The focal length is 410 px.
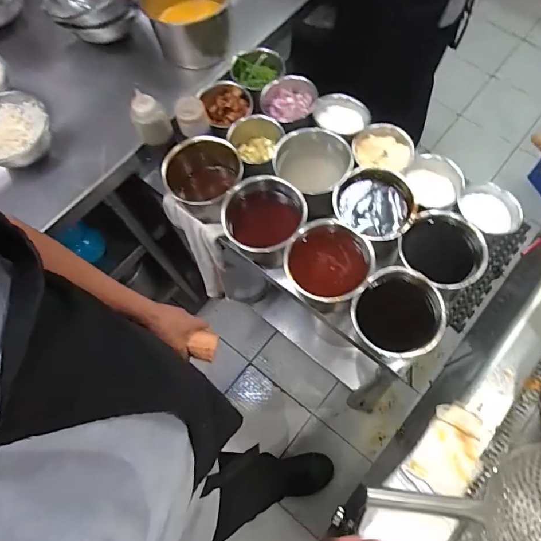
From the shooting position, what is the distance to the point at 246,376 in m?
1.561

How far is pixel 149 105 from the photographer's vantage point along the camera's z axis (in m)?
0.794

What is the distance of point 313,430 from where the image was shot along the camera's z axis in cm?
145.5

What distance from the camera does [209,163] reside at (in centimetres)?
91.5

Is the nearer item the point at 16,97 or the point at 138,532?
the point at 138,532

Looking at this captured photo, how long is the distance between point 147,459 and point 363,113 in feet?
2.706

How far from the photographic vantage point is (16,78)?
3.481 feet

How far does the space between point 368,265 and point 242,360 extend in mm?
965

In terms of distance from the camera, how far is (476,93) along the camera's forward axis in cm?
208.6

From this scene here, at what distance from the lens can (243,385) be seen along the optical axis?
1550 millimetres

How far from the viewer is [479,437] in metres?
0.652

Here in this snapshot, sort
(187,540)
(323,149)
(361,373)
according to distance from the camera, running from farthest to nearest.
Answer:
1. (361,373)
2. (323,149)
3. (187,540)

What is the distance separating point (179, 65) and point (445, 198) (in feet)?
2.247

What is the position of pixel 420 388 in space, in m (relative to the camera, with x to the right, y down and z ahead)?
(0.567, 0.446, 1.463)

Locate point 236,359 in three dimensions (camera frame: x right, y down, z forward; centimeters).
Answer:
(-12.5, 34.9, 158.3)

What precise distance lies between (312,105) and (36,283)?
78.4 cm

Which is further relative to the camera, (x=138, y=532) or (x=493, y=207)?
(x=493, y=207)

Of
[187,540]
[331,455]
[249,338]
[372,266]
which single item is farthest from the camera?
[249,338]

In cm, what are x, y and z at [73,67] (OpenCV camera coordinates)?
(-45.0, -46.5, 101.9)

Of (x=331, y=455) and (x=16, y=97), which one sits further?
(x=331, y=455)

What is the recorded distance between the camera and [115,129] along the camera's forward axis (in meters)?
0.956

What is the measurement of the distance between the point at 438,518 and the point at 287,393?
94.8 centimetres

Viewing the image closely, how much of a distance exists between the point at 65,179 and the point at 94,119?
16.3 cm
